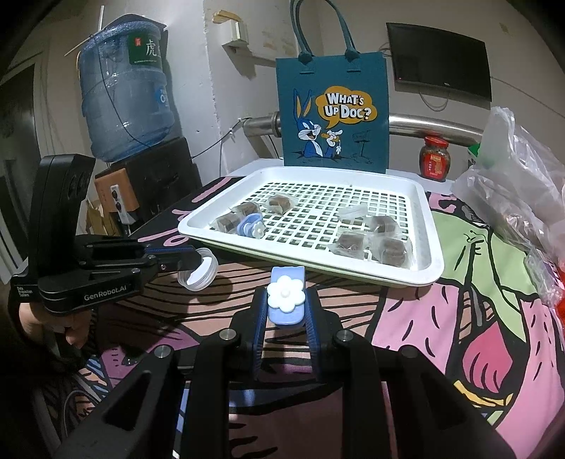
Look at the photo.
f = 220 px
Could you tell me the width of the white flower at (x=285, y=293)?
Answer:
around 2.0 cm
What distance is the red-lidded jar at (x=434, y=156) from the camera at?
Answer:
around 39.3 cm
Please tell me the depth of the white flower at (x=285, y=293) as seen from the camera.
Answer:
around 11.6 cm
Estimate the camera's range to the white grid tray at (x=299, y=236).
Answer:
around 26.3 cm
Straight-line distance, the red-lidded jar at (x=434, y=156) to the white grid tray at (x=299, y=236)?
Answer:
around 40.3 cm
